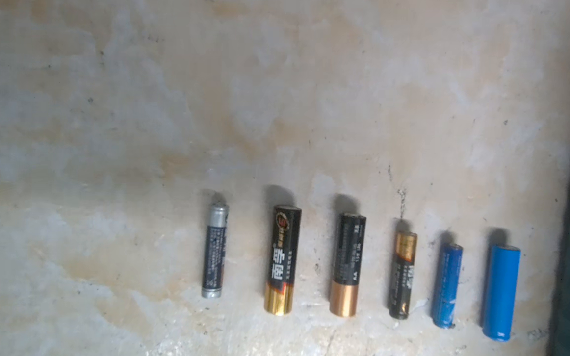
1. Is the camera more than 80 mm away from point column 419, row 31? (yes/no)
Yes.
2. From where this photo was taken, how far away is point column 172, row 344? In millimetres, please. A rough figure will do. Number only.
169
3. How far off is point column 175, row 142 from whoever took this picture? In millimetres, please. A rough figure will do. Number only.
165
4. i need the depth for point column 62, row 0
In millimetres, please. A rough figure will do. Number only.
160
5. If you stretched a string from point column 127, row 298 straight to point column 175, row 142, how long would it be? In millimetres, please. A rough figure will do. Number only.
75
